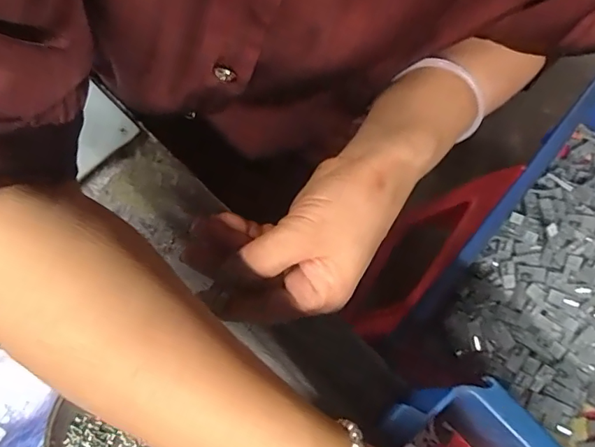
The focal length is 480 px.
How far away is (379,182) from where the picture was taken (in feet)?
0.867

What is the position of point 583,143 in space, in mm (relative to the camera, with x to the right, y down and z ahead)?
(314, -87, 584)

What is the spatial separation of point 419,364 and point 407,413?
0.837 ft

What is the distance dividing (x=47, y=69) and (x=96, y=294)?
3.19 inches

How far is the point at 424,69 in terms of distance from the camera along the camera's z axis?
331 millimetres

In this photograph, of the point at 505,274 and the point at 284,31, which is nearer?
the point at 284,31

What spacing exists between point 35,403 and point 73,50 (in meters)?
0.233

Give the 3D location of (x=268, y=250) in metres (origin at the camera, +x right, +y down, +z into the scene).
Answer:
(-0.017, 0.015, 0.257)

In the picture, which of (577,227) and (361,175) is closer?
(361,175)

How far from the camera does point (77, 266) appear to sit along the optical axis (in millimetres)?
166

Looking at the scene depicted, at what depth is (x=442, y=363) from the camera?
1.618ft

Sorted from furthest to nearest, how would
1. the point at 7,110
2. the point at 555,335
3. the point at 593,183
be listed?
the point at 593,183 > the point at 555,335 > the point at 7,110

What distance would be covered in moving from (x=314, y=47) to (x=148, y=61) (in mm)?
92

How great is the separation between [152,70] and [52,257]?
0.488 feet

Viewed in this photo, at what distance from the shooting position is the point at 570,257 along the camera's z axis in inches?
20.27

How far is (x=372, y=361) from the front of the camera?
328 mm

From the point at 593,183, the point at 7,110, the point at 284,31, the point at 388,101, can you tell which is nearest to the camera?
the point at 7,110

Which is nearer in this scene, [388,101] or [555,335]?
[388,101]

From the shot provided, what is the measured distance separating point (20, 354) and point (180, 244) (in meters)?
0.167

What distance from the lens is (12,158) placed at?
170 millimetres

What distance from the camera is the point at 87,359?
0.166m

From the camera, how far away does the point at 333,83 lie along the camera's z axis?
32.4cm

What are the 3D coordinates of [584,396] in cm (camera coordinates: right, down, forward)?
(27.7, 17.1, 49.7)
